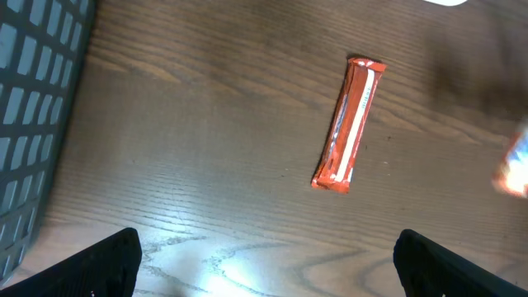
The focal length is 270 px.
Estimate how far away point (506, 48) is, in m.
0.413
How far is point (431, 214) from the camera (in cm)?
40.2
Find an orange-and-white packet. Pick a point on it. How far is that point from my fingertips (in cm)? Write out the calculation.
Where the fingertips would meet: at (262, 243), depth ≈ 9.5 cm
Orange-and-white packet: at (332, 177), depth ≈ 34.9 cm
Ahead = object depth − fingertip depth = 34.9 − 9.5 = 25.4 cm
Right of the fingertips ≈ 8.9 cm
Down from the fingertips ≈ 0.4 cm
Straight-line distance = √(ahead² + right² + down²) = √(25.4² + 8.9² + 0.4²) = 26.9 cm
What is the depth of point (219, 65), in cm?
32.8
